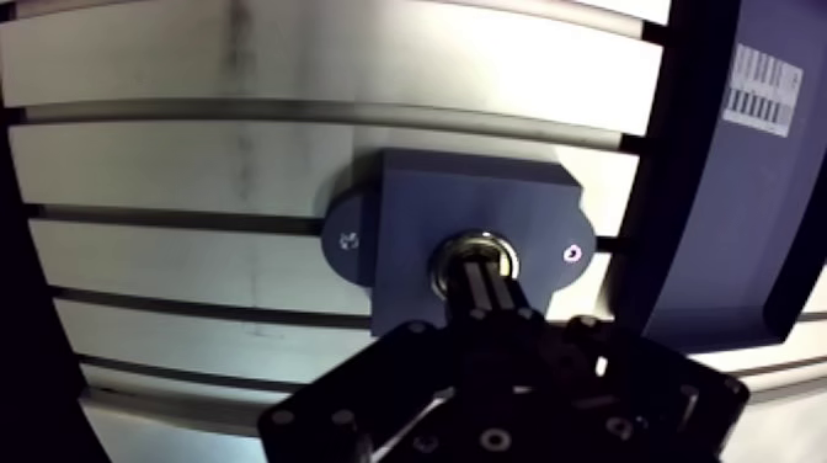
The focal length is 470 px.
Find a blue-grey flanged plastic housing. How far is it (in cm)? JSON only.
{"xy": [462, 197], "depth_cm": 16.5}
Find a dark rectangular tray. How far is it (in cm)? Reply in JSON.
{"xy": [726, 209], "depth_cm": 19.3}
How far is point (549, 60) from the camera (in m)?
0.165
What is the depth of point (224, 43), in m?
0.157
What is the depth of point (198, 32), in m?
0.154
